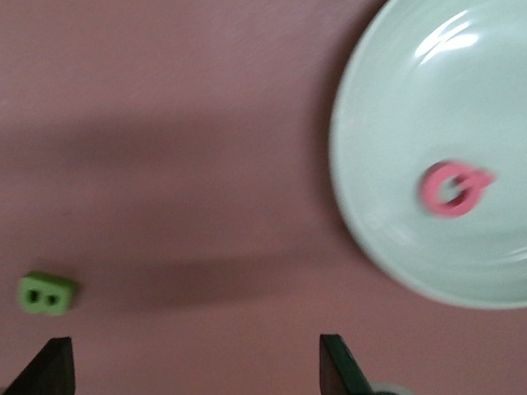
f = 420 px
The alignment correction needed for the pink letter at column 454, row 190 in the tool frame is 14.4 centimetres right and 5.1 centimetres up.
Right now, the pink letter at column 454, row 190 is 17.2 centimetres from the gripper tips.
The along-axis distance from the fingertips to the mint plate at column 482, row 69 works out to 7.2 centimetres.
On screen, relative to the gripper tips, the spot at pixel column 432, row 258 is higher.
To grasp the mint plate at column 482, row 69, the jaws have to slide right.
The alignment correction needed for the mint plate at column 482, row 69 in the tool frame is 15.1 centimetres right and 11.7 centimetres up.
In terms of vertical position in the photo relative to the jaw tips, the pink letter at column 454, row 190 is further up.
